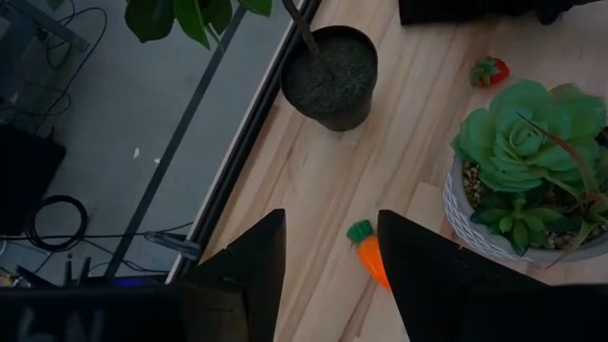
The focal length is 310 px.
The white pot @ <488, 243> would vanish from the frame earliest under a pan in which direction, right or left?
Left
Suppose a grasp at the current spot misses the carrot. Seen from the camera, which side of the carrot did the empty grasp land on, left or right?
Left
